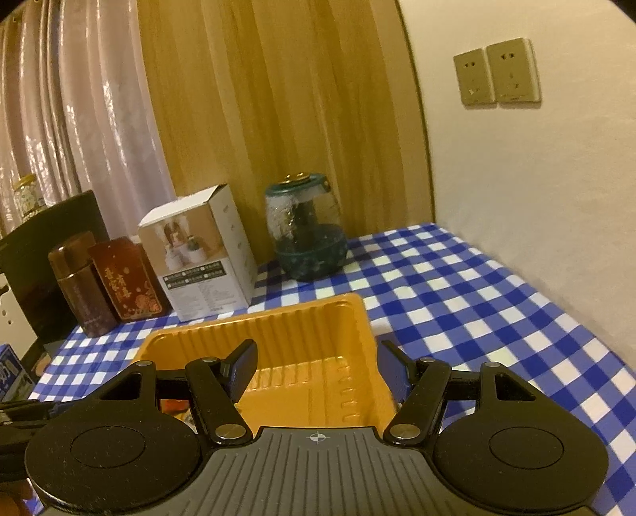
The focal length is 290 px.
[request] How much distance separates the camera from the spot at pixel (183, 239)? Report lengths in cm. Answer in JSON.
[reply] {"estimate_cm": 40.9}
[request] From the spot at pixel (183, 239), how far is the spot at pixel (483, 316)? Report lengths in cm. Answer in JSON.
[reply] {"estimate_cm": 42.7}
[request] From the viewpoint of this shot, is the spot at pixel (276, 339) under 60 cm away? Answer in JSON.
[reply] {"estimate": true}
